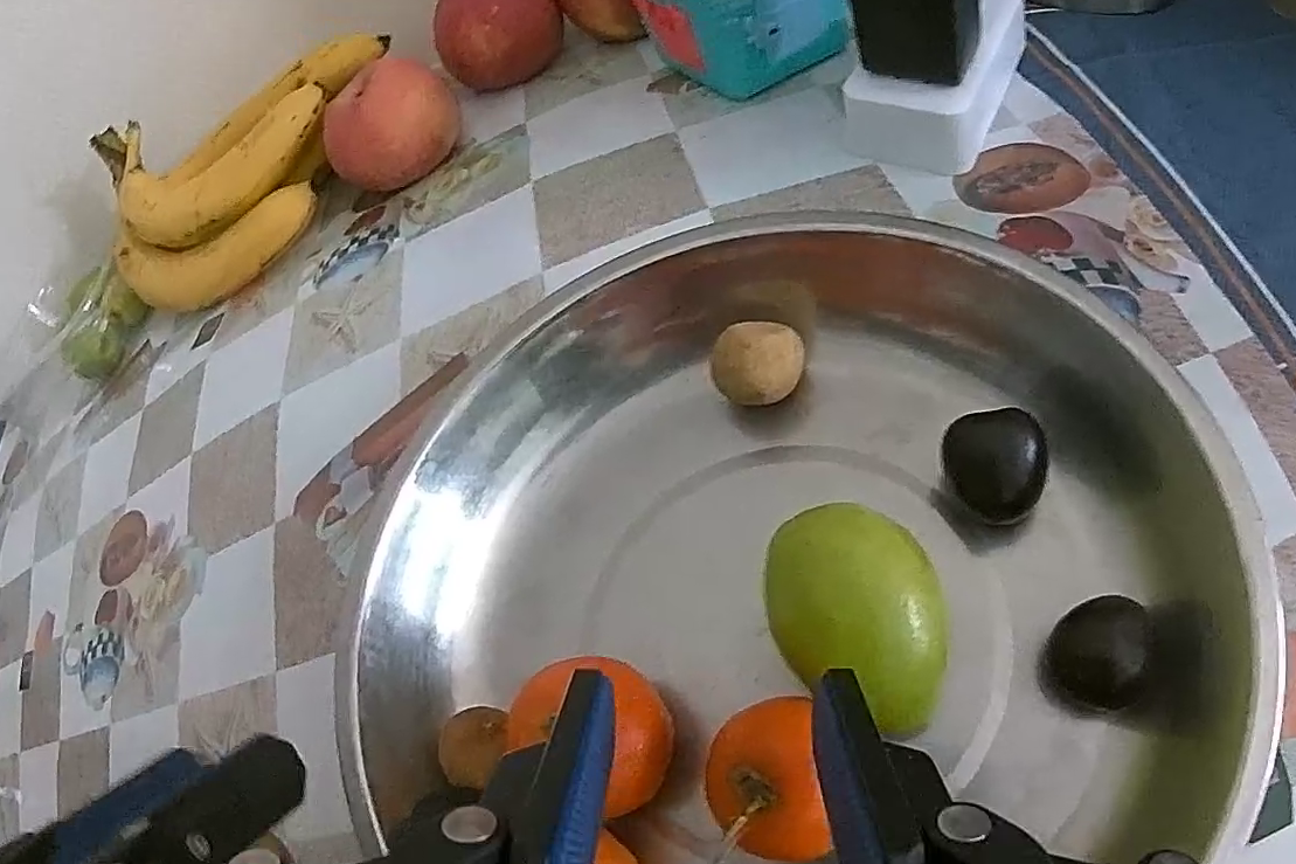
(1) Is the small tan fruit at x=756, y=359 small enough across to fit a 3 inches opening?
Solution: Yep.
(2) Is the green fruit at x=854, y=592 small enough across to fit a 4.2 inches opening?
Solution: Yep.
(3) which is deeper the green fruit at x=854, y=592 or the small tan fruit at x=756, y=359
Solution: The small tan fruit.
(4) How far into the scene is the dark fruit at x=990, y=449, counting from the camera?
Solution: 6.4 inches.
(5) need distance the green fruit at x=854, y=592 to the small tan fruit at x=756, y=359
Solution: 3.0 inches.
